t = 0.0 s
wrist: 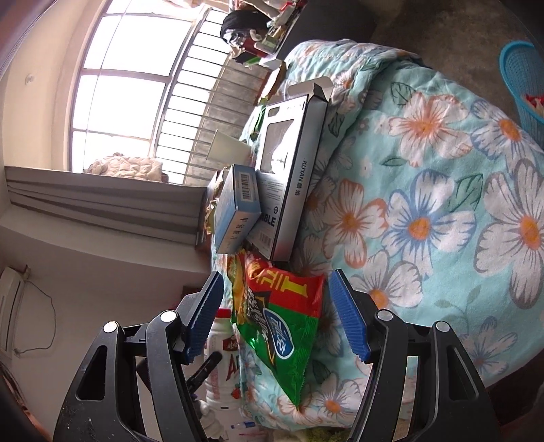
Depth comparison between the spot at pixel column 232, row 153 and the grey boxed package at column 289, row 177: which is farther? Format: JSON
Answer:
{"estimate": "spot at pixel column 232, row 153"}
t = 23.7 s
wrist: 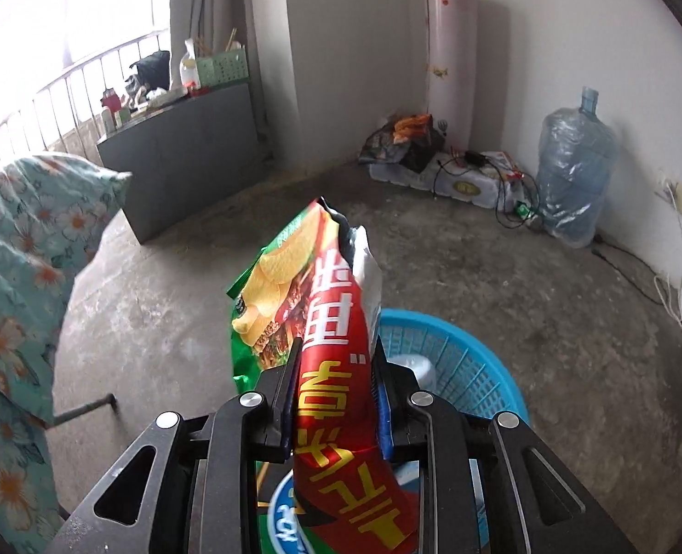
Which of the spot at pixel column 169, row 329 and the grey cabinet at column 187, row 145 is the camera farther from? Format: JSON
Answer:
{"estimate": "grey cabinet at column 187, row 145"}
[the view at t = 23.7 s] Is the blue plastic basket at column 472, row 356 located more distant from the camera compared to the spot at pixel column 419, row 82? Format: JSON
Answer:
{"estimate": false}
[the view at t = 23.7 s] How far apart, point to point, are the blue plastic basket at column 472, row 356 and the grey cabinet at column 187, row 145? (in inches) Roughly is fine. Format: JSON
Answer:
{"estimate_in": 37}
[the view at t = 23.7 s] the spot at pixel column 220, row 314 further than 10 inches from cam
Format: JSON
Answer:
{"estimate": true}
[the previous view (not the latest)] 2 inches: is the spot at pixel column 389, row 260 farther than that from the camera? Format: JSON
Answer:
{"estimate": true}
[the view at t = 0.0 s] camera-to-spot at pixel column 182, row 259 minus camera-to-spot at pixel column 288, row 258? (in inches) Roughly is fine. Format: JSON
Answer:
{"estimate_in": 44}
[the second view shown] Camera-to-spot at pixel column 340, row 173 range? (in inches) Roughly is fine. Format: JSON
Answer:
{"estimate_in": 40}
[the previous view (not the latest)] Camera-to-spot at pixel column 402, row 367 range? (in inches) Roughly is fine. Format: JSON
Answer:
{"estimate_in": 2}
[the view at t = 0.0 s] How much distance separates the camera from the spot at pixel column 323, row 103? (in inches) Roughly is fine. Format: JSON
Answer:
{"estimate_in": 7}
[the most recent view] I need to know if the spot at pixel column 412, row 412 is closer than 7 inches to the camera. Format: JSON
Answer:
{"estimate": true}
